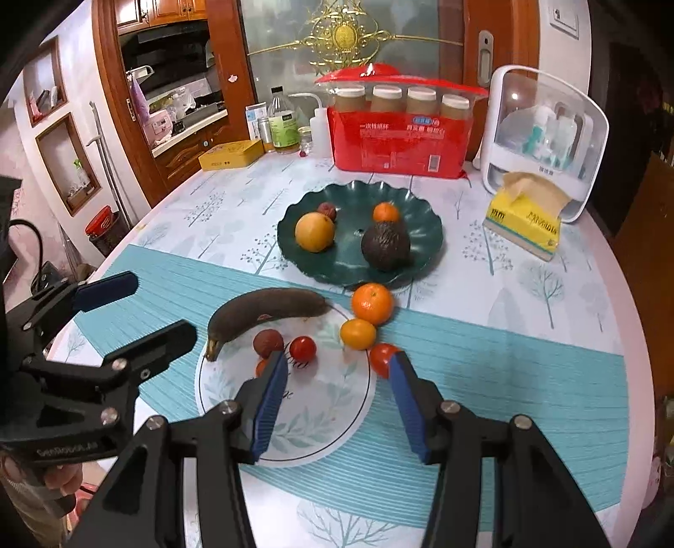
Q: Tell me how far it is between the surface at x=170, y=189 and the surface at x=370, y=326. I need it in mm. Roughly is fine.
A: approximately 1520 mm
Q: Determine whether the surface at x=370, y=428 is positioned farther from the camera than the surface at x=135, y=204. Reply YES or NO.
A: NO
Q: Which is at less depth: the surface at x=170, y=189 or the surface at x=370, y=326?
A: the surface at x=370, y=326
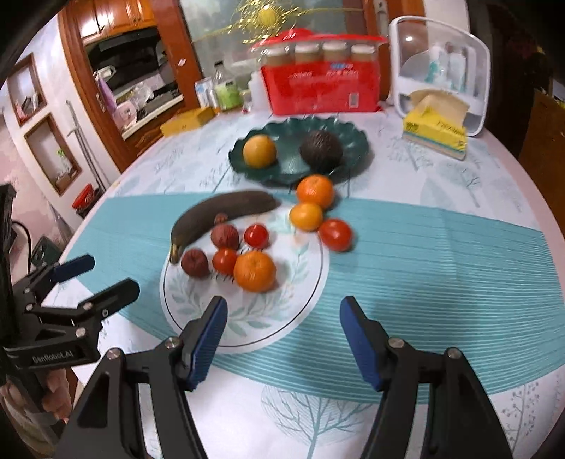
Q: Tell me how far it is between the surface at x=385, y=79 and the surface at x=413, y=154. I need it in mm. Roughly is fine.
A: approximately 385 mm
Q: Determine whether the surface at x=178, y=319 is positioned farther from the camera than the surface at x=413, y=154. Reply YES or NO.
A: NO
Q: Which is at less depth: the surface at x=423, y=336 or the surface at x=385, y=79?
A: the surface at x=423, y=336
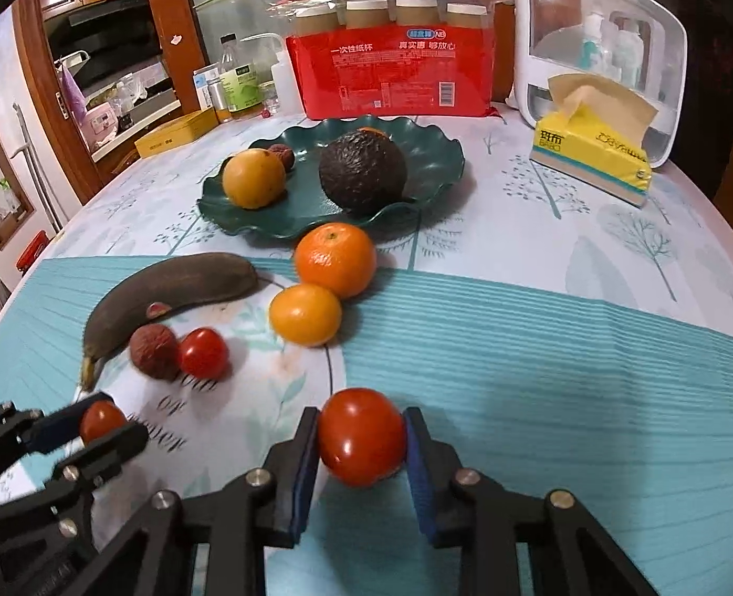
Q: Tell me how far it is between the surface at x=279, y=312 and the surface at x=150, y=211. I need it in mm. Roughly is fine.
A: approximately 302 mm
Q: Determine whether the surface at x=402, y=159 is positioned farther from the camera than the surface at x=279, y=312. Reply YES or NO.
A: YES
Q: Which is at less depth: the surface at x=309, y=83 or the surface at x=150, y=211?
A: the surface at x=150, y=211
